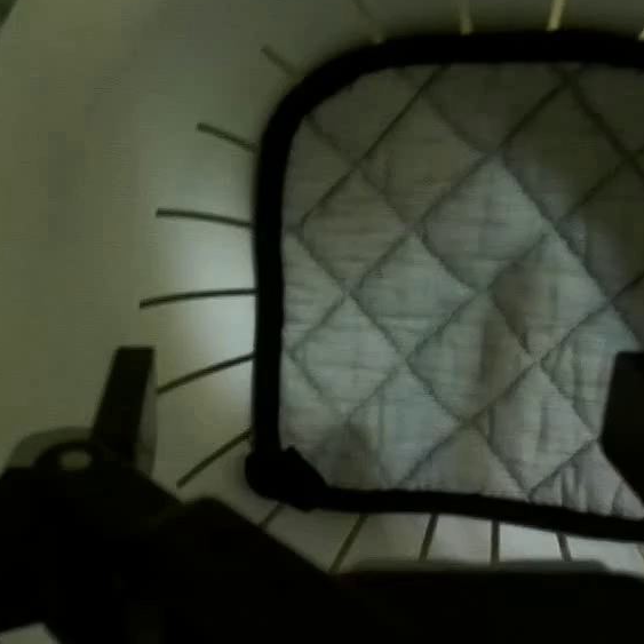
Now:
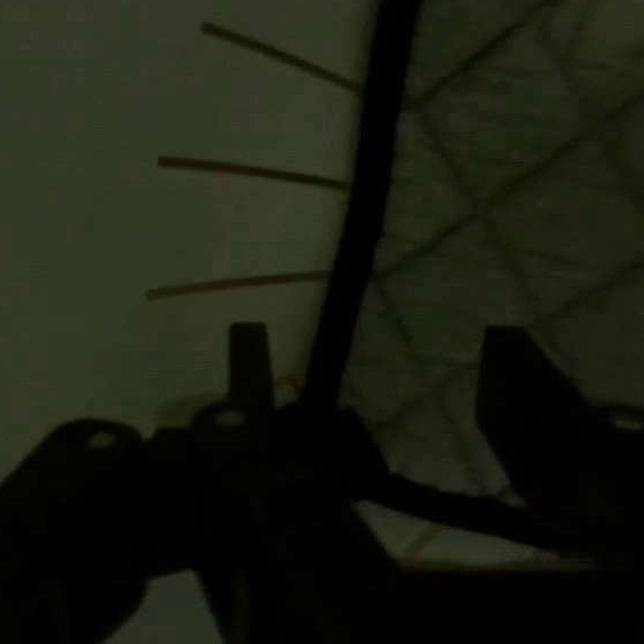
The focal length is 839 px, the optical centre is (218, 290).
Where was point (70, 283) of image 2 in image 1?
hidden
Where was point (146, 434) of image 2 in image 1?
moved
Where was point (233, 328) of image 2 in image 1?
moved
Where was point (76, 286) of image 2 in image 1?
hidden
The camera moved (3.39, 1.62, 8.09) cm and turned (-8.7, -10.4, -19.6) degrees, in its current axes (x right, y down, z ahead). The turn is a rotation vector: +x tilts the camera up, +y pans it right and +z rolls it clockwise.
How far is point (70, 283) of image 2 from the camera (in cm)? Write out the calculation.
In image 1: hidden, so can't triangulate
Estimated depth ≈ 14.9 cm
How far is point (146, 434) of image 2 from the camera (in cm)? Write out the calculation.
In image 1: it moved, so can't triangulate
Estimated depth ≈ 16.5 cm
